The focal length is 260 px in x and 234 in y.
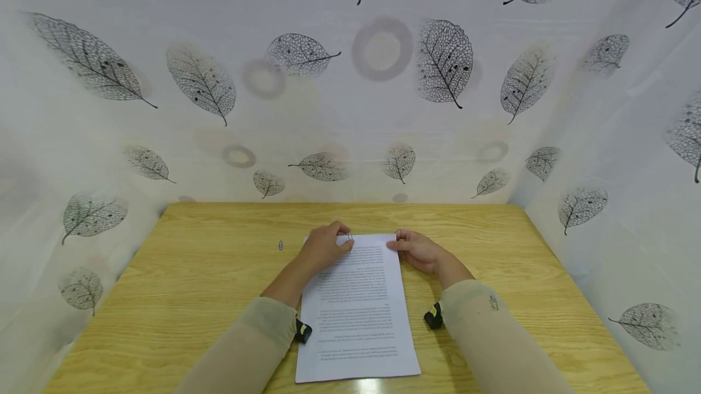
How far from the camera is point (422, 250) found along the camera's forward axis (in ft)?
1.781

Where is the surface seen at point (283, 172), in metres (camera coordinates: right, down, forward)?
(-0.164, -0.065, 0.629)

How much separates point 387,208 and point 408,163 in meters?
0.163

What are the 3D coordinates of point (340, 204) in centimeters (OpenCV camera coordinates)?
(-3.0, 2.4, 72.7)

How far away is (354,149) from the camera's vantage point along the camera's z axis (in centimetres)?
57.8

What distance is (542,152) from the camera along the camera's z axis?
0.651m

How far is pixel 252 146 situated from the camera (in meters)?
0.561

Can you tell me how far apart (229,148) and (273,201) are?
0.215m

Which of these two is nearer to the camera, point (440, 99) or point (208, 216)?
point (440, 99)

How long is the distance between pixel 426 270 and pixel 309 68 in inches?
19.45

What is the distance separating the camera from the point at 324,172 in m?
0.639

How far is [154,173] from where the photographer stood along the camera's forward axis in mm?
615

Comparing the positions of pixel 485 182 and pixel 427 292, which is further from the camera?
pixel 485 182

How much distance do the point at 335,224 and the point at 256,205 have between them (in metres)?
0.277

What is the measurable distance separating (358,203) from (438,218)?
21.9 cm

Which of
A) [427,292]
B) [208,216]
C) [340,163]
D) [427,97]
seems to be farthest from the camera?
[208,216]

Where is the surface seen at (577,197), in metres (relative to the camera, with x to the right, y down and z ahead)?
(0.477, 0.002, 0.544)

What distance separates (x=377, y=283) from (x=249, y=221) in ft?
1.207

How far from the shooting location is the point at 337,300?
0.528 metres

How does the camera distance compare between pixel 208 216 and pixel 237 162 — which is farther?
pixel 208 216

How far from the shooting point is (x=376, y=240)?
1.976 feet

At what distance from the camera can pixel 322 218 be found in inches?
27.04

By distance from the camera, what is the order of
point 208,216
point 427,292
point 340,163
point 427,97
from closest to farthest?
point 427,97, point 427,292, point 340,163, point 208,216
